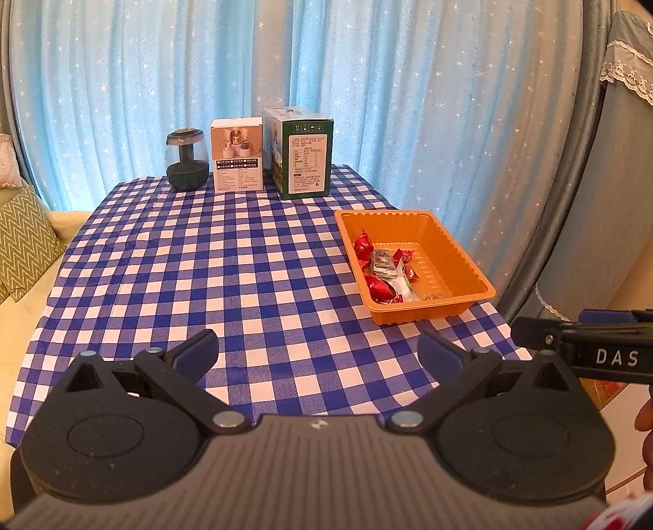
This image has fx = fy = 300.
point-to-point distance the checked tablecloth at pixel column 204, row 277–point column 512, row 116 (cm): 120.8
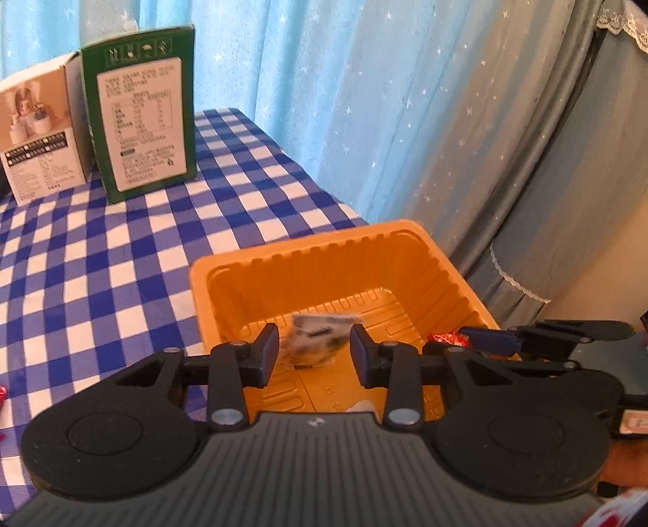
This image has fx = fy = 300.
point-to-point distance the green box at pixel column 140, row 126–the orange tray at pixel column 308, row 243 (cm): 23.6
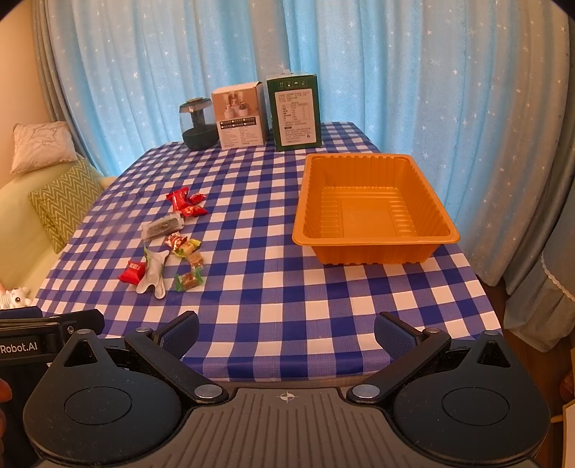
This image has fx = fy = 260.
point-to-point distance the snacks at pixel column 176, row 241–the orange tray at pixel column 374, row 241 (cm): 31.8
